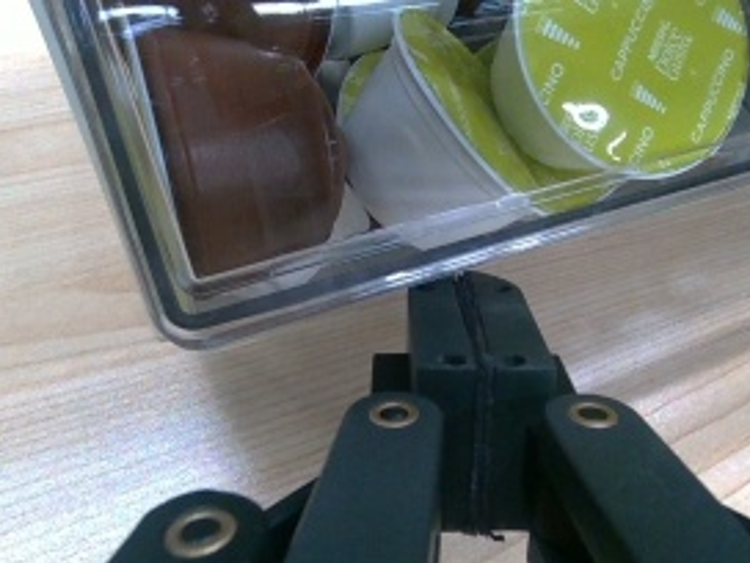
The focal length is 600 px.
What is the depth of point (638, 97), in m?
0.11
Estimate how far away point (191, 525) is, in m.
0.06
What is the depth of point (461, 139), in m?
0.11
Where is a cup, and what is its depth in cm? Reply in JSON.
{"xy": [619, 75], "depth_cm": 11.3}
